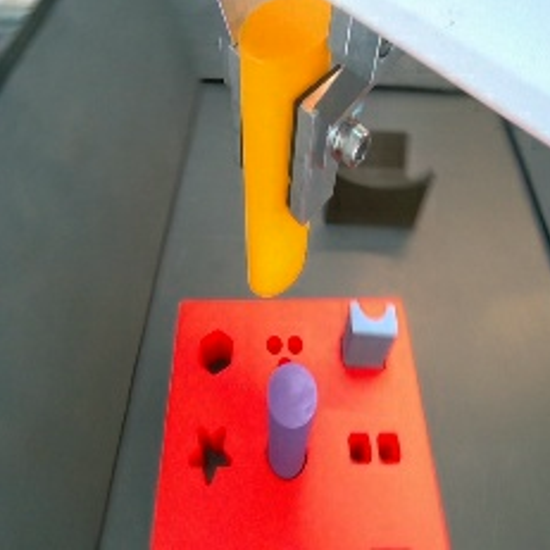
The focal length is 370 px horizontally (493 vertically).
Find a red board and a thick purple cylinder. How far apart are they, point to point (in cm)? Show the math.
Red board: pixel (367, 482), depth ≈ 30.7 cm
Thick purple cylinder: pixel (294, 389), depth ≈ 24.1 cm
Gap across the image ≈ 10.3 cm
Depth gap = 30.7 - 24.1 = 6.6 cm
Distance = sqrt(gap across the image^2 + depth gap^2) = sqrt(10.3^2 + 6.6^2) = 12.2 cm
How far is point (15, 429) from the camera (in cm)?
30.5
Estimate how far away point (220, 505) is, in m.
0.30
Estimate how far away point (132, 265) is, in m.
0.44
